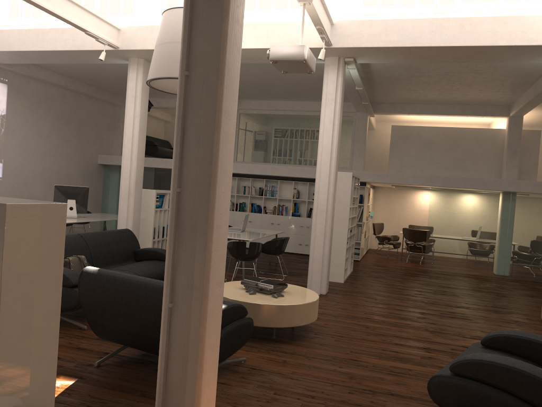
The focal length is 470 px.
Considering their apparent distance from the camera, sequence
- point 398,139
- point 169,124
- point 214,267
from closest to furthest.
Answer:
point 214,267
point 398,139
point 169,124

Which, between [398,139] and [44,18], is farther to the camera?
[398,139]

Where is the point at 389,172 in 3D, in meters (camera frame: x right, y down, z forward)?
(3.75, -0.98, 14.86)

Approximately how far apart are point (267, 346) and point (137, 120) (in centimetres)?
693

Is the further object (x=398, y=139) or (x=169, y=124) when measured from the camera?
(x=169, y=124)

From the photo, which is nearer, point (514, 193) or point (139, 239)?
point (139, 239)

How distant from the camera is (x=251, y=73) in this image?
13.1 meters

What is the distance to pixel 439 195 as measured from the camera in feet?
48.7

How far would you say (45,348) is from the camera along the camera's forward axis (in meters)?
3.30

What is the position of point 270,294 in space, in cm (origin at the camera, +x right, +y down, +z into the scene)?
(-1, 136, 702)

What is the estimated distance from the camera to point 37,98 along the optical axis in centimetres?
1476

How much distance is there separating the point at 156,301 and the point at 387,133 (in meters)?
16.6

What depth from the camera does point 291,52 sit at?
6.72 meters

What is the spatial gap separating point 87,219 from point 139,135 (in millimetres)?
3276

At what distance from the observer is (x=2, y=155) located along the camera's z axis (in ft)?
44.8

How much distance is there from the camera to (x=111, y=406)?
4368 mm

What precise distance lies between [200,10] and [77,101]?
46.8 feet

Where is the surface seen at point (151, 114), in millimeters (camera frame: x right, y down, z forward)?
(-5242, -3894, 20615)

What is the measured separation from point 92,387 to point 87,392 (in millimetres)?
136

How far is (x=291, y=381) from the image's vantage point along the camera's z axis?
17.3 ft

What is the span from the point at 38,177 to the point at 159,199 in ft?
17.0

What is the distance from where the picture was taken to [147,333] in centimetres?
478

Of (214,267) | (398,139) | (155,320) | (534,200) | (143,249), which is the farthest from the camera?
(398,139)
